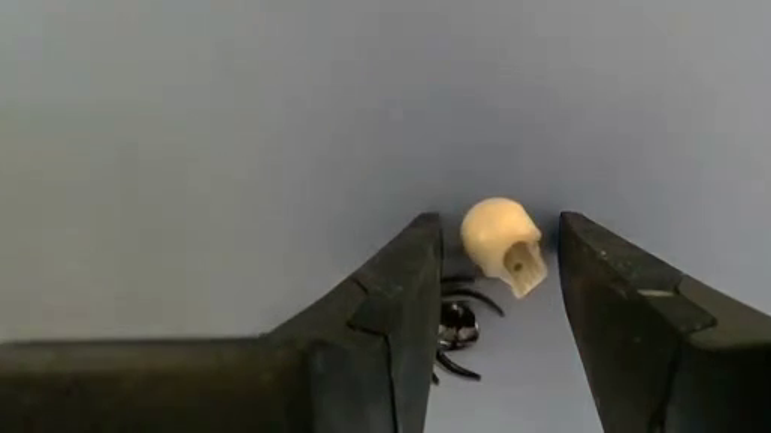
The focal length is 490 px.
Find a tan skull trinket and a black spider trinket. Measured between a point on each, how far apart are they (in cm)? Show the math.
Tan skull trinket: pixel (502, 247), depth ≈ 10.1 cm
Black spider trinket: pixel (459, 325), depth ≈ 11.7 cm
Difference in the image plane ≈ 2.3 cm
Depth difference = 11.7 - 10.1 = 1.6 cm
Total distance = sqrt(difference in the image plane^2 + depth difference^2) = sqrt(2.3^2 + 1.6^2) = 2.8 cm
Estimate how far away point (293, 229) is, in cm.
11.2
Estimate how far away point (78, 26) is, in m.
0.10
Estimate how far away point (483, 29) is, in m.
0.11
